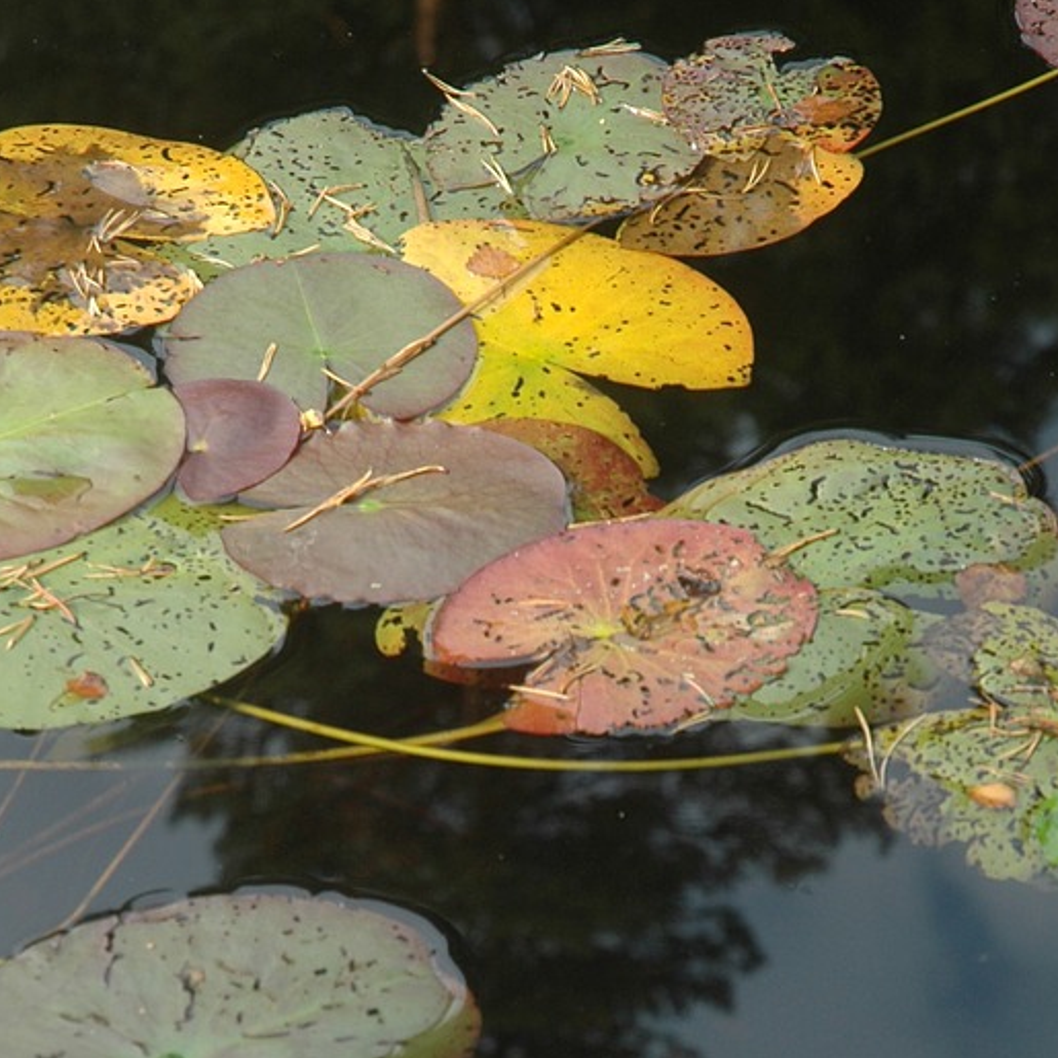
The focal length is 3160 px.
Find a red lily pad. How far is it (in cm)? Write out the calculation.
Location: (629, 625)
Opposite edges: (426, 641), (814, 611)
Size in pixels = √((814 - 426)² + (641 - 611)²) = 389 px
Actual size ≈ 14.7 cm
Distance from the camera = focal length × actual size / size in pixels = 3160 × 14.7 / 389 = 119.4 cm
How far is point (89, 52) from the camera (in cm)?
147.0
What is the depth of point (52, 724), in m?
1.167
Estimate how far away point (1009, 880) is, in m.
1.137
